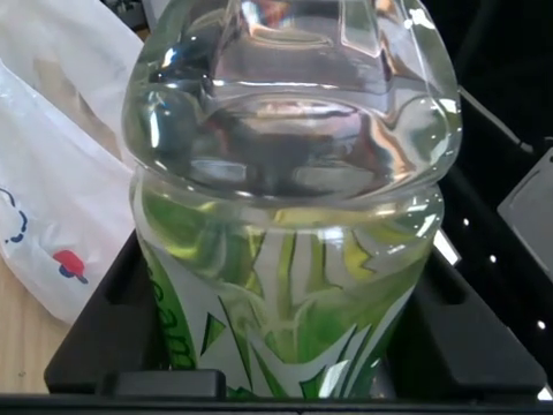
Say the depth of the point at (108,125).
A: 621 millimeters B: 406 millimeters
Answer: B
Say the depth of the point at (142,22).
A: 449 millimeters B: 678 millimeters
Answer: B
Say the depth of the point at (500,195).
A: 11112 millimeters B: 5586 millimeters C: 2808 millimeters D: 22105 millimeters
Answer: C
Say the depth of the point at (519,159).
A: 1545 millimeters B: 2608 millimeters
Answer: B
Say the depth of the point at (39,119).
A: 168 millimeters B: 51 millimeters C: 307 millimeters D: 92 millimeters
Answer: A
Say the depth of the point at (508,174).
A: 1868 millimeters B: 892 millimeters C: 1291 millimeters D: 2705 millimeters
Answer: D
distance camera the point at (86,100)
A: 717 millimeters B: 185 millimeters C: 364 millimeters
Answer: C
